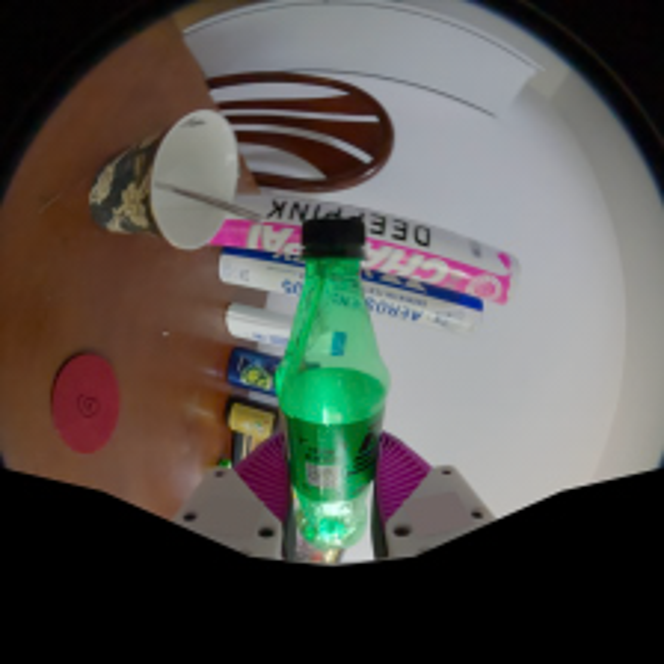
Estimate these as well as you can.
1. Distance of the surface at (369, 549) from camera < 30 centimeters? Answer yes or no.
no
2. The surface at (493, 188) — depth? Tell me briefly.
63.6 centimeters, roughly.
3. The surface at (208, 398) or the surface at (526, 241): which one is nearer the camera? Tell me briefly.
Looks like the surface at (208, 398).
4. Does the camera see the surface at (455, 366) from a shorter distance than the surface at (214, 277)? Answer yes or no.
no
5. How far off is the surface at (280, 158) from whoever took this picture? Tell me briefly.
Roughly 61.4 centimeters from the viewpoint.
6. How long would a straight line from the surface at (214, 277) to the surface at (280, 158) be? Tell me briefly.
Straight line: 49.5 centimeters.
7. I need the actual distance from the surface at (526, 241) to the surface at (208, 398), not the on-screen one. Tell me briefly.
Just about 97.3 centimeters.
